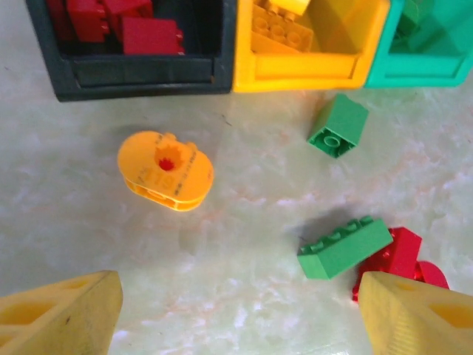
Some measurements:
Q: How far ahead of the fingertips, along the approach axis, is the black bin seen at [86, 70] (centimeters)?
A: 12.2 centimeters more.
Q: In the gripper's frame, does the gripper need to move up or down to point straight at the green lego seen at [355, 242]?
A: It's down in the gripper's frame.
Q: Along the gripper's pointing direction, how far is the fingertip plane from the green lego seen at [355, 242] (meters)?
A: 0.092 meters along the approach axis.
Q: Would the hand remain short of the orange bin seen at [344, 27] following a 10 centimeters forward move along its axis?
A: Yes.
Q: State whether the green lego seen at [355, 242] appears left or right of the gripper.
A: That's right.
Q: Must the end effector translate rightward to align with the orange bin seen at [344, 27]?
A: Yes.
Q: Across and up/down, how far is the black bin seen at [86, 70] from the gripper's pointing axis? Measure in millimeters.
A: In the gripper's frame, pointing the fingers straight at the black bin seen at [86, 70] calls for a shift of 99 millimeters left and 42 millimeters up.
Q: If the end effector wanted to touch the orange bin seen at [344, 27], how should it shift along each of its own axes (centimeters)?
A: It's 8.9 centimeters right, 6.4 centimeters up and 21.8 centimeters forward in the gripper's frame.
